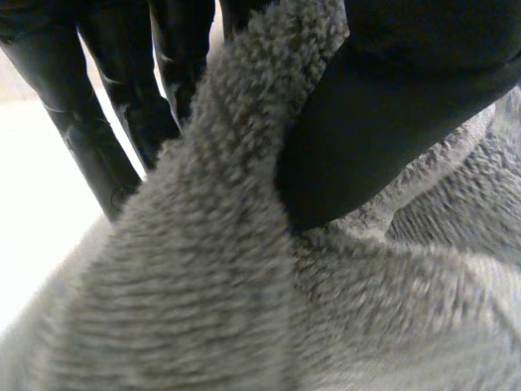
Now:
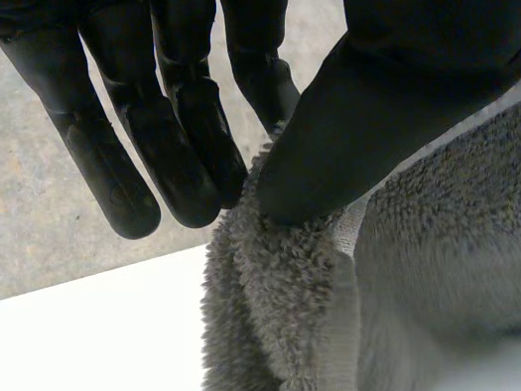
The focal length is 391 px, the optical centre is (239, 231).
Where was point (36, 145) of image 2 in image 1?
out of view
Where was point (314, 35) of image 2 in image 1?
out of view
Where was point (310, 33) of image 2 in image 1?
out of view
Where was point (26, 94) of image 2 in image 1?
out of view
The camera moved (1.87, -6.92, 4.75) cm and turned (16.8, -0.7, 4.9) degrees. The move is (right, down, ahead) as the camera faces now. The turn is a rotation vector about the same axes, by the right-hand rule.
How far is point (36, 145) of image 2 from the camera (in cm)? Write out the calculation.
Same point in image 1: out of view, so can't triangulate
Depth ≈ 59.6 cm
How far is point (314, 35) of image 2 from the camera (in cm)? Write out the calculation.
Same point in image 1: out of view, so can't triangulate
Depth ≈ 70.6 cm
